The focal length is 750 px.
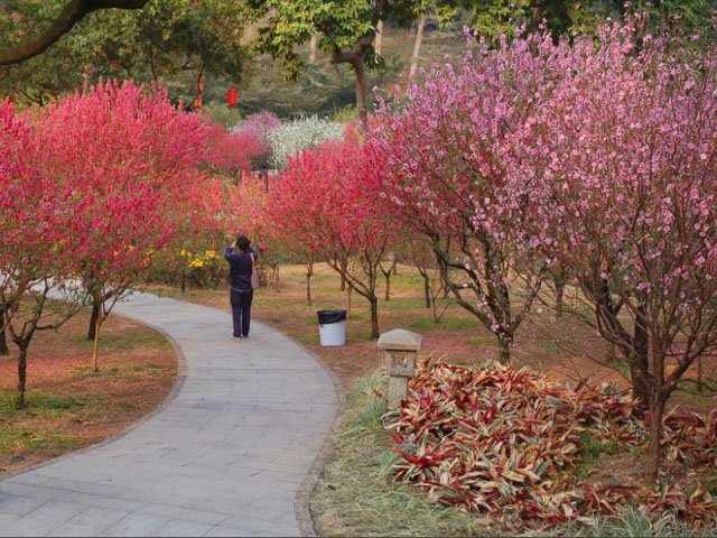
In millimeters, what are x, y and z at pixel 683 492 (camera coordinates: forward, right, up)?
(5965, 2594, -1781)

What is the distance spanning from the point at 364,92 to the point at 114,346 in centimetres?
1157

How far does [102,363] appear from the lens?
11.8 m

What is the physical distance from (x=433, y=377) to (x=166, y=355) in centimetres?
554

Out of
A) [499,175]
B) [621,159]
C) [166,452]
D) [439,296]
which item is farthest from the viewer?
[439,296]

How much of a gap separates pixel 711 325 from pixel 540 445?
188 cm

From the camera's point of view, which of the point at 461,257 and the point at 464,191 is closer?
the point at 464,191

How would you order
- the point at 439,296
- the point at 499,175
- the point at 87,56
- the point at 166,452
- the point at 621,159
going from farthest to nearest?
the point at 87,56
the point at 439,296
the point at 499,175
the point at 166,452
the point at 621,159

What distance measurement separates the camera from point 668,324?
5.37 metres

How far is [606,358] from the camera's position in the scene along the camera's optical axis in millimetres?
11523

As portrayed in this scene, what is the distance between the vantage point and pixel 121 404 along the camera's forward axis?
9.33 meters

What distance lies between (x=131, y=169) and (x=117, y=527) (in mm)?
10142

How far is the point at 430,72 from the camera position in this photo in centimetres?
1034

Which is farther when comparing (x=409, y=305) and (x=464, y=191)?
(x=409, y=305)

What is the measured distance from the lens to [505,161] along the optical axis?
7.39 meters

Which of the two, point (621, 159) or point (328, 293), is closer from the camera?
point (621, 159)

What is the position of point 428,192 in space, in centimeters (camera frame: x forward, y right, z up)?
(934, 87, 96)

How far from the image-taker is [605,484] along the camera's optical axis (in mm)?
5840

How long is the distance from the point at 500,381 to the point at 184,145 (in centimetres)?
1146

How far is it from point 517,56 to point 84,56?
2042 cm

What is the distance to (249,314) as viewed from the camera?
44.2ft

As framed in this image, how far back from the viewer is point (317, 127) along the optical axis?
1681 inches

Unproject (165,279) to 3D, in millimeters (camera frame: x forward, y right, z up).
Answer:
(22828, -5895, -325)
